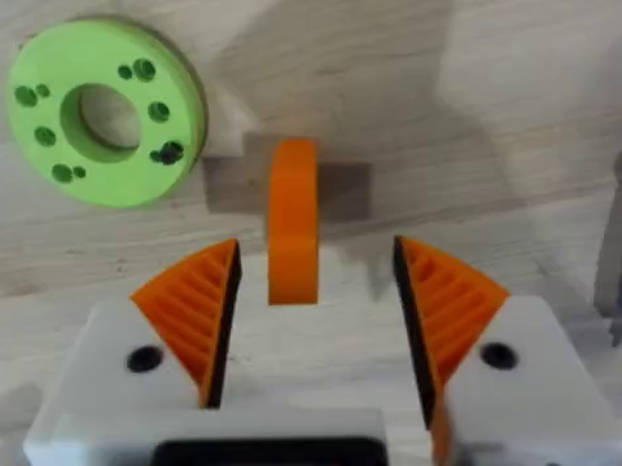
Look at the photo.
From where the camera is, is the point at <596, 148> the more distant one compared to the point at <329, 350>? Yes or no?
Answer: No
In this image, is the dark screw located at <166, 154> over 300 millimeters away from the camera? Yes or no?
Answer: No
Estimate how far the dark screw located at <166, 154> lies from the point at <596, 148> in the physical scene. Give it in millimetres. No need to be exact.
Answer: The 3D distance between the point at <596, 148> and the dark screw located at <166, 154> comes to 217 millimeters.
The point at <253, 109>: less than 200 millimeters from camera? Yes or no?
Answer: No
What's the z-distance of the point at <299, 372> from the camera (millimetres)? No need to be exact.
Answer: The camera's distance to the point at <299, 372> comes out to 321 millimeters.
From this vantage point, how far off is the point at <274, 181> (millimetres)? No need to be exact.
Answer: The range from the camera to the point at <274, 181> is 199 millimeters.
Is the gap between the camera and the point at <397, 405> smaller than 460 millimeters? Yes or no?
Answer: Yes
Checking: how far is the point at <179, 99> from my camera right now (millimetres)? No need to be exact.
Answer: Looking through the camera, the point at <179, 99> is about 215 millimeters away.
